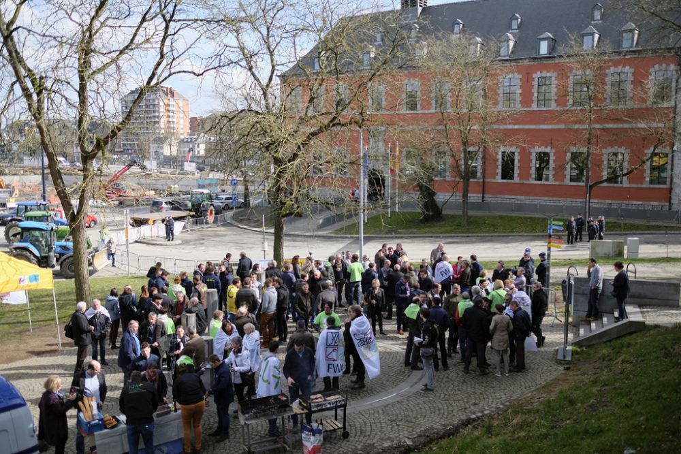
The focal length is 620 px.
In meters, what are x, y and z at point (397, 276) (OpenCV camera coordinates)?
(1.54, 1.35, 16.80)

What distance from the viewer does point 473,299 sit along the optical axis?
13.1 metres

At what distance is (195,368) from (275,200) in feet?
33.2

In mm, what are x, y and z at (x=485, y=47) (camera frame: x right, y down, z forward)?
(10012, -12380, 42625)

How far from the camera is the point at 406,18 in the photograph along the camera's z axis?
167ft

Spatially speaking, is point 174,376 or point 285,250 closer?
point 174,376

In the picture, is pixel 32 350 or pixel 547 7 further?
pixel 547 7

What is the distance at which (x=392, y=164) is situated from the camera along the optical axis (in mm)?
26953

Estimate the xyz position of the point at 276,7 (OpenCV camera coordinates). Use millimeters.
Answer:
(-2000, -6835, 19234)

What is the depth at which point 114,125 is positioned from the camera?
607 inches

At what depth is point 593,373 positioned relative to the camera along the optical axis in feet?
39.2

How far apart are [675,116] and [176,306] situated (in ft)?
104

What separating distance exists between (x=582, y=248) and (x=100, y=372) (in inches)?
1024

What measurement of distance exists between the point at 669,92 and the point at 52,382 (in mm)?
40636

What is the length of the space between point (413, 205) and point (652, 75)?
17.8m

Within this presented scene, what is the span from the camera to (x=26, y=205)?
43.8 meters

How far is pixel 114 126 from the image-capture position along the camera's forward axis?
15.4 m

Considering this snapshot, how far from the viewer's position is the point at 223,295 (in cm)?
1805

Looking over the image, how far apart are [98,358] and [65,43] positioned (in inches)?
288

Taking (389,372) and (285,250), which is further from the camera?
(285,250)

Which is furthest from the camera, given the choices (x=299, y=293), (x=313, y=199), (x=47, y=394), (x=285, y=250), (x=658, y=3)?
(x=285, y=250)

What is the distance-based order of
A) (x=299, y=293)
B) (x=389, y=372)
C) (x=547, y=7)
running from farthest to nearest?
1. (x=547, y=7)
2. (x=299, y=293)
3. (x=389, y=372)

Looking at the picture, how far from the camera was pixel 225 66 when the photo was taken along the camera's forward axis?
18297 mm
